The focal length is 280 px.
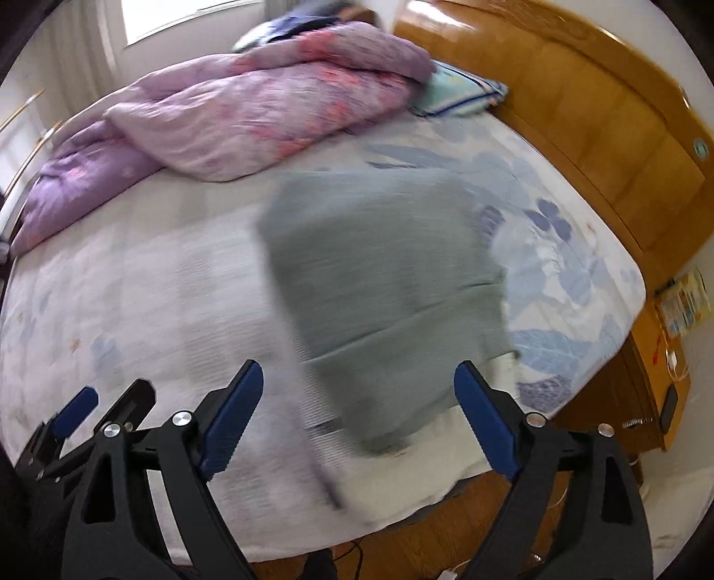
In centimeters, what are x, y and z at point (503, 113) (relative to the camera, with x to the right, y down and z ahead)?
(55.5, -67.2, 77.7)

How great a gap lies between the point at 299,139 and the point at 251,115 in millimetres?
140

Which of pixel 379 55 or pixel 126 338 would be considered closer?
pixel 126 338

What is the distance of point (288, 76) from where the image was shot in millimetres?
558

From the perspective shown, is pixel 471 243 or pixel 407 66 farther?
pixel 407 66

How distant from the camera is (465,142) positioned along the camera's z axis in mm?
689

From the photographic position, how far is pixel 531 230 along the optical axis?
0.535 m

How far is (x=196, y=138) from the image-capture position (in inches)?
20.53

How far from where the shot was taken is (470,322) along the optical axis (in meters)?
0.214

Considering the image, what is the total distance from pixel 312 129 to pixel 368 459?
65.7cm

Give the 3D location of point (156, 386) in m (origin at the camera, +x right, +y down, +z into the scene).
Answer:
(-0.318, 0.153, 0.329)

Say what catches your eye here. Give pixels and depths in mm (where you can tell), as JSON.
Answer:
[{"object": "wooden nightstand", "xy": [660, 357]}, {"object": "folded grey hoodie", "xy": [383, 277], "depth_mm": 178}]

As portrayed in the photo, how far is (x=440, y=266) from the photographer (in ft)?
0.673

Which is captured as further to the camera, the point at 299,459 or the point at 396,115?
the point at 396,115

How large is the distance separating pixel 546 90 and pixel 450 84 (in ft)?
1.152

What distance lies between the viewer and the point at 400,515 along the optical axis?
211mm

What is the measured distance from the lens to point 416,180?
0.722ft

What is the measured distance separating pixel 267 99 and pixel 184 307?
524mm
